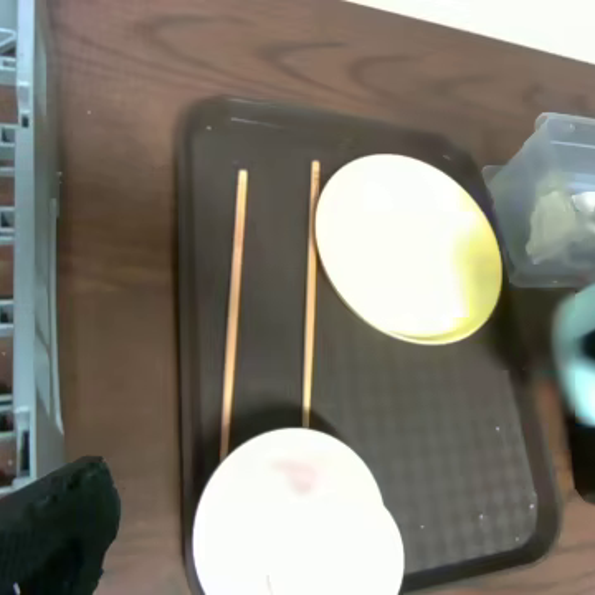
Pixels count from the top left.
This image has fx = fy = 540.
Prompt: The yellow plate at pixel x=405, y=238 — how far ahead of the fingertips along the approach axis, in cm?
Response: 40 centimetres

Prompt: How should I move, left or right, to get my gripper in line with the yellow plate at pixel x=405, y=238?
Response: right

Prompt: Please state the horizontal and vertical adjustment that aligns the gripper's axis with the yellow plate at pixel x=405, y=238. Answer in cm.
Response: 3 centimetres to the right, 10 centimetres down

